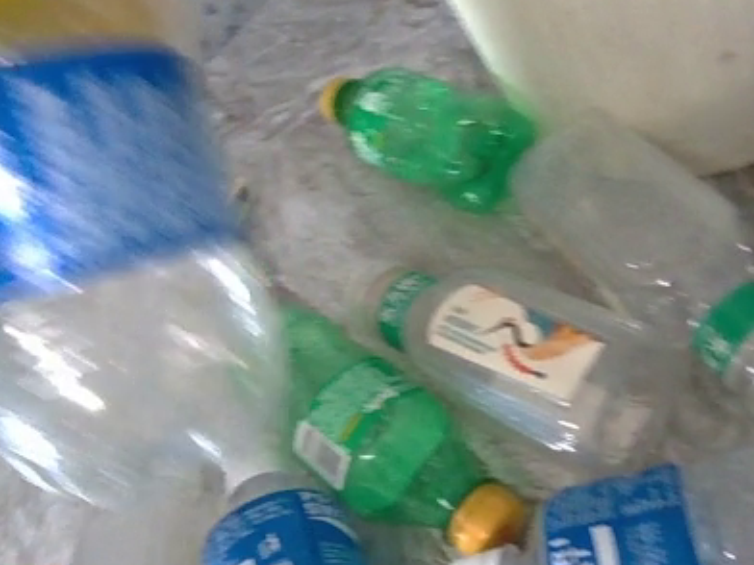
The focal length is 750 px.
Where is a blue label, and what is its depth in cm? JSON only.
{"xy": [72, 164], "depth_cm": 13.9}
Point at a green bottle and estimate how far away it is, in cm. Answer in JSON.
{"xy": [435, 135], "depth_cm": 39.7}
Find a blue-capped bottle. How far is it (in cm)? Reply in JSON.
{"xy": [120, 350], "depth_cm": 15.2}
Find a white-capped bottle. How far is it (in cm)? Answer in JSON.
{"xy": [637, 221], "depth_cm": 30.5}
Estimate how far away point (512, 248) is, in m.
0.40
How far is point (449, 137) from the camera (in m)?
0.39
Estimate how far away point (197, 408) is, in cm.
16.2
